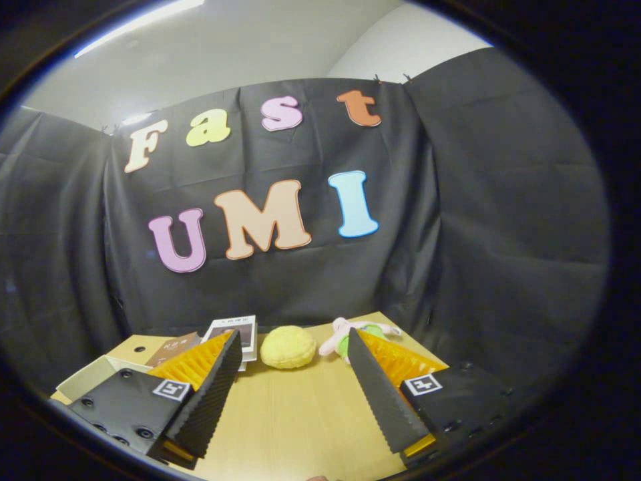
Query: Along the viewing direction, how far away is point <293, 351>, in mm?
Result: 537 millimetres, roughly.
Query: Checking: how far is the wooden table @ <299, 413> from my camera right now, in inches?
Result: Roughly 13.5 inches from the viewpoint.
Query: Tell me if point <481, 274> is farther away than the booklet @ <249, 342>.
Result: yes
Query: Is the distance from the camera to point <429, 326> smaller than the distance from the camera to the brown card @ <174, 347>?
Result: no
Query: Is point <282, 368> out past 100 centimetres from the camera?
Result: no
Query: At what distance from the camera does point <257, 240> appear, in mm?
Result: 986 millimetres, roughly.
